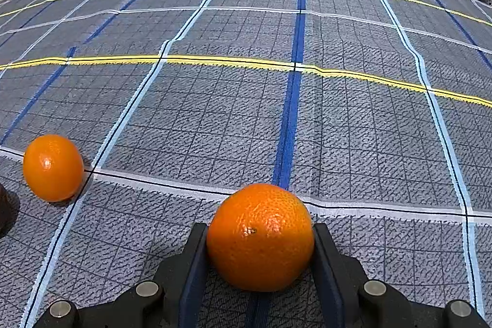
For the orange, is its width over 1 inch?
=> Yep
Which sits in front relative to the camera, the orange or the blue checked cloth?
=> orange
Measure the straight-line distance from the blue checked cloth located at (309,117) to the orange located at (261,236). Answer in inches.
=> 3.8
